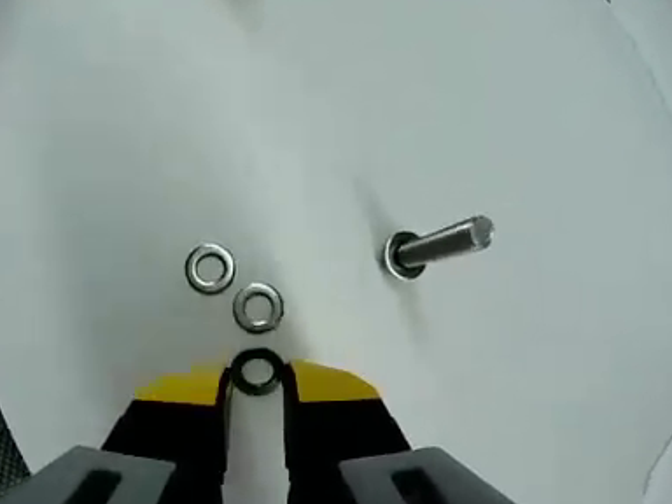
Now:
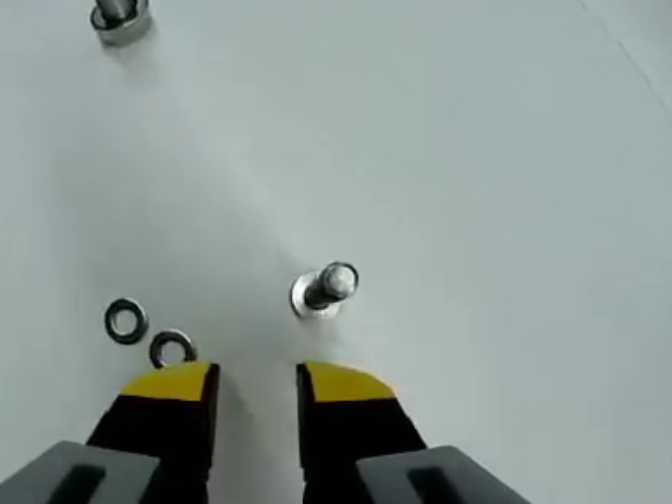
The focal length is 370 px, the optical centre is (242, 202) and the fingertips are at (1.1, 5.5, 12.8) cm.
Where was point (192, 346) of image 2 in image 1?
[279, 303]
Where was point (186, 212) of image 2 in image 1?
[286, 164]
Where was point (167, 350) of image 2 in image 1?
[252, 306]
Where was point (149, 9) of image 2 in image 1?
out of view
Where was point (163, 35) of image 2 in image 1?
out of view
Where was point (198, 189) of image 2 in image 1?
[300, 143]
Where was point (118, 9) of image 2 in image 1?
out of view
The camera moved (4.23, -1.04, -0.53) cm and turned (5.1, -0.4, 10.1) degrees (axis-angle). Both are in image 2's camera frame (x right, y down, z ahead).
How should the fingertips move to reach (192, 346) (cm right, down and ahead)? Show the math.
In image 1: (279, 303)
Lens distortion: small
Without the rotation = (279, 303) rotated by (-5.1, 0.4, -10.1) degrees = (303, 331)
Disparity in x = 303 - 192 = 111 px
Pixels from centre = 303 - 242 = 61 px
Depth = (focal length * move right - pixels from centre * move ahead) / disparity = (370 * 4.23 - 61 * (-0.53)) / 111 = (1565.1 - (-32.33)) / 111 = 1597.43 / 111 = 14.4 cm
Right of the camera ≈ -2.1 cm
Down from the camera ≈ 5.9 cm
Offset = (right, down, depth) - fingertips = (-2.1, 5.9, 14.4) - (1.1, 5.5, 12.8) = (-3.2, 0.4, 1.6) cm
Between the fingers? no
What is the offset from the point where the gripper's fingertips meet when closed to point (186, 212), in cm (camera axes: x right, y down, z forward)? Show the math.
In image 1: (286, 164)
Lens distortion: small
Without the rotation = (286, 164) rotated by (-5.1, 0.4, -10.1) degrees = (284, 190)
Disparity in x = 284 - 186 = 98 px
Pixels from centre = 284 - 242 = 42 px
Depth = (focal length * move right - pixels from centre * move ahead) / disparity = (370 * 4.23 - 42 * (-0.53)) / 98 = (1565.1 - (-22.26)) / 98 = 1587.36 / 98 = 16.2 cm
Right of the camera = (x - centre x) * depth / focal length = (186 - 242) * 16.2 / 370 = -2.5 cm
Down from the camera = (y - centre y) * depth / focal length = (212 - 202) * 16.2 / 370 = 0.4 cm
Offset = (right, down, depth) - fingertips = (-2.5, 0.4, 16.2) - (1.1, 5.5, 12.8) = (-3.6, -5.1, 3.4) cm
Between the fingers? no
